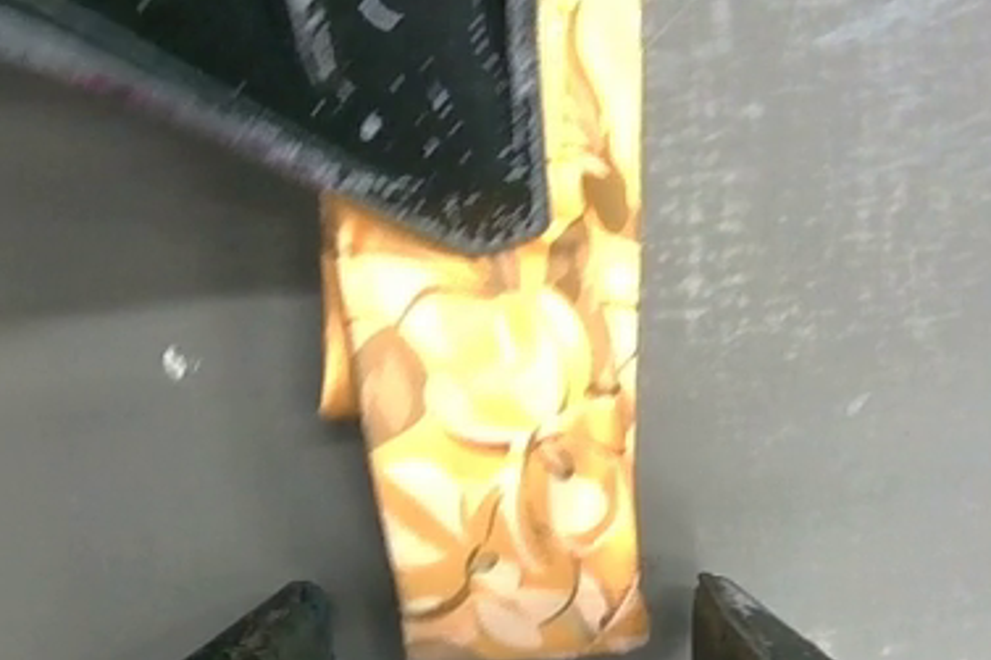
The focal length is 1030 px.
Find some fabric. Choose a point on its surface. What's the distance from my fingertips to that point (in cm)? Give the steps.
Where the fingertips would meet: at (509, 607), depth ≈ 14.9 cm
Fabric: at (484, 369), depth ≈ 13.9 cm
Ahead = object depth - fingertip depth = 13.9 - 14.9 = -1.0 cm
Right of the fingertips ≈ -0.3 cm
Down from the fingertips ≈ -3.3 cm
Total distance = √(ahead² + right² + down²) = √((-1.0)² + (-0.3)² + (-3.3)²) = 3.5 cm
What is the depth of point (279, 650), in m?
0.117
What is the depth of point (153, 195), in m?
0.142
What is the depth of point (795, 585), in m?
0.156
